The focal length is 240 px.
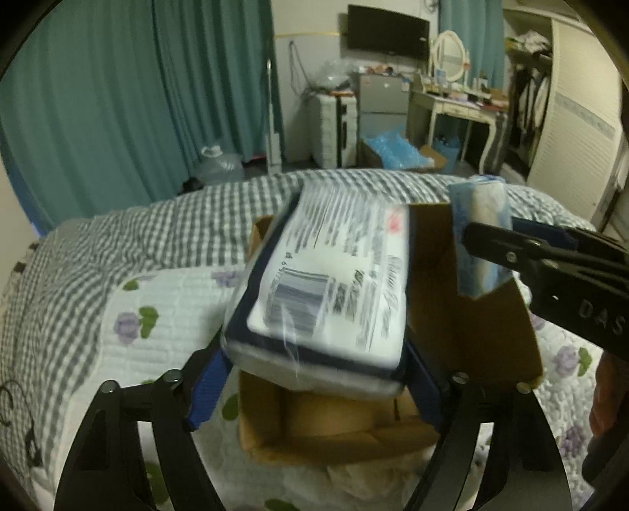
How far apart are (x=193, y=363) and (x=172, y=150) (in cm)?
204.9

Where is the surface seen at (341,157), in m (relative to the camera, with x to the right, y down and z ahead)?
(0.214, -0.785, 1.663)

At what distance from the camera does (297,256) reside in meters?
0.115

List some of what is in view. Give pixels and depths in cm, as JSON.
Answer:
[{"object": "plastic-wrapped white pack", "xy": [326, 283], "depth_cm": 10.6}, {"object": "open cardboard box", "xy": [476, 315], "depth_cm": 20.3}]

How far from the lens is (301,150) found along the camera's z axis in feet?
6.409

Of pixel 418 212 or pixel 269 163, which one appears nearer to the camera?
pixel 418 212

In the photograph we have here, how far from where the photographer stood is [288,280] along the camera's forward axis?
0.106 m

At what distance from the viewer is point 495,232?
9.6 centimetres

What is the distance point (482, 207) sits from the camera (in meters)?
0.113

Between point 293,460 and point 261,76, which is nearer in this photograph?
point 293,460

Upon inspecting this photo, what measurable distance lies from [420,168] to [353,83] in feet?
2.509

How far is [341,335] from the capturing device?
3.62 inches

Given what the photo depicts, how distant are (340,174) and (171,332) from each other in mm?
369

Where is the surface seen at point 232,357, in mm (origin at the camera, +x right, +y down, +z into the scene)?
(-34, 40, 95)

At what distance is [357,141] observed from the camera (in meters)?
1.576

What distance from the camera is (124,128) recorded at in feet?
2.992

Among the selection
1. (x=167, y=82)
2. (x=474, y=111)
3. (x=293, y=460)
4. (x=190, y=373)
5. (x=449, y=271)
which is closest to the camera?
(x=190, y=373)

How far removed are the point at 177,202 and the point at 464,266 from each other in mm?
481
